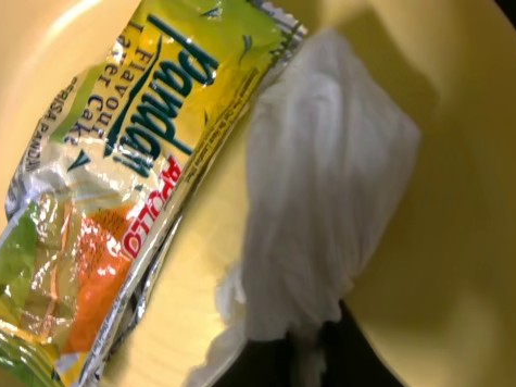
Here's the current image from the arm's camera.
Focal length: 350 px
(1) What vertical correction in the tool frame aligns the tool tip with the yellow plate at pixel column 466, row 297 (cm)? Tell me briefly.
Solution: Approximately 0.5 centimeters up.
(2) With respect to the gripper, is the yellow plate located on the left or on the right? Tell me briefly.
Solution: The yellow plate? right.
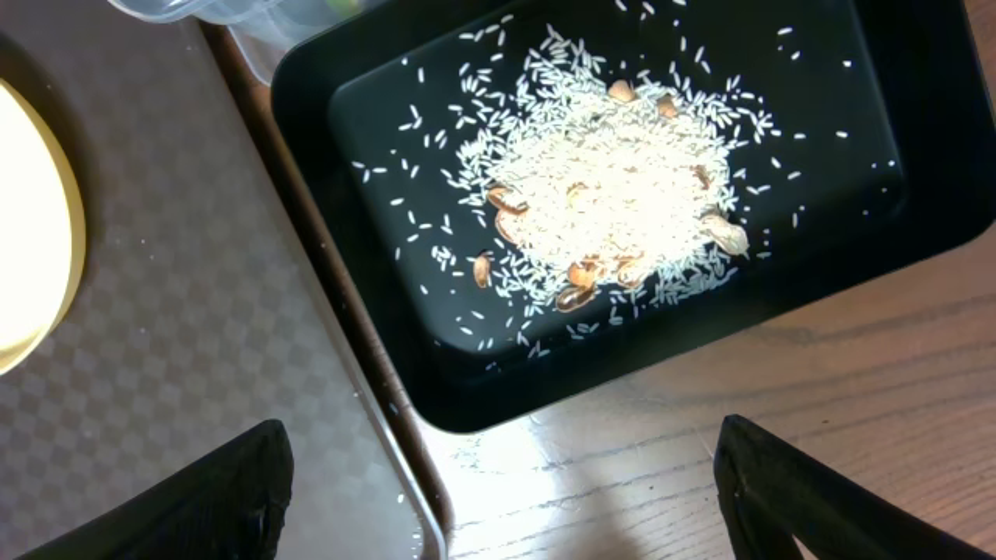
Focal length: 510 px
(3) With respect to the gripper, is the round yellow plate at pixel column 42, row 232 located on the left or on the right? Tell me briefly.
Solution: The round yellow plate? left.
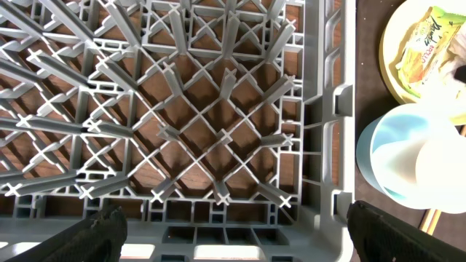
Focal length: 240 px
(4) With respect to the gripper, is the yellow plate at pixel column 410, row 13 located on the left or on the right? Tell me briefly.
Solution: The yellow plate? right.
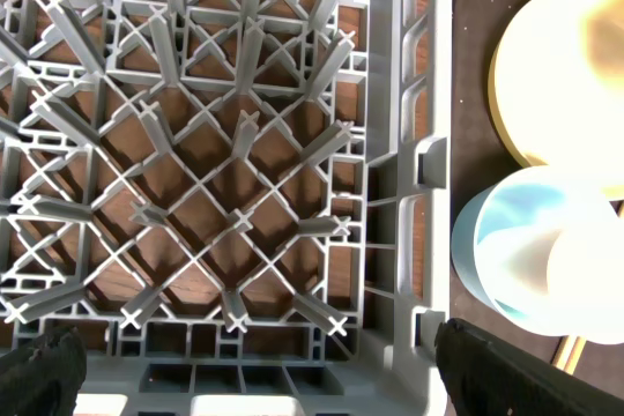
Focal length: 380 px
(5) With respect to the gripper, is the light blue bowl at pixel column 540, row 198 located on the left or on the right? Tell me briefly.
Solution: The light blue bowl? right.
